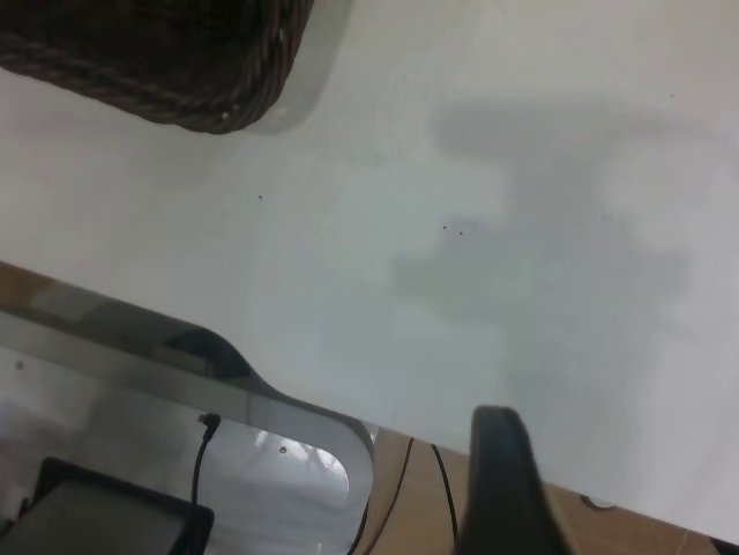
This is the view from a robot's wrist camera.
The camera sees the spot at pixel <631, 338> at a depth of 40.0 centimetres.
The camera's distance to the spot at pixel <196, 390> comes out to 76.4 centimetres.
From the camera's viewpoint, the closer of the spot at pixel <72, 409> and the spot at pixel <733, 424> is the spot at pixel <733, 424>.
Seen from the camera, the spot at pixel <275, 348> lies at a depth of 41.8 centimetres.
